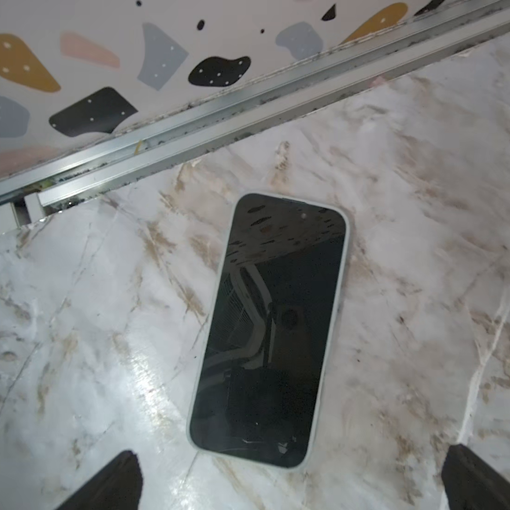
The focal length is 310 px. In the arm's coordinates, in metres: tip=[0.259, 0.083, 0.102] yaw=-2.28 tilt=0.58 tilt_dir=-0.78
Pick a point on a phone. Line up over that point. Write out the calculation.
Phone: pixel (258, 387)
Where the gripper would land: (281, 404)
Gap right in the image ~ -0.013 m
Gap up in the image ~ 0.010 m
Image right, in the arm's axes = (cos(yaw), sin(yaw)) = (cos(-2.28), sin(-2.28)) = (-0.651, -0.759)
Image up, in the arm's axes = (-sin(yaw), cos(yaw)) = (0.759, -0.651)
Move = gap right * image right + gap up * image up = -0.013 * (-0.651, -0.759) + 0.010 * (0.759, -0.651) = (0.016, 0.003) m
New position = tip + move = (0.259, 0.083) + (0.016, 0.003) = (0.275, 0.086) m
Length of the move = sqrt(0.016**2 + 0.003**2) = 0.016 m
Lined up before the move (within 0.02 m)? 0.016 < 0.02, so yes
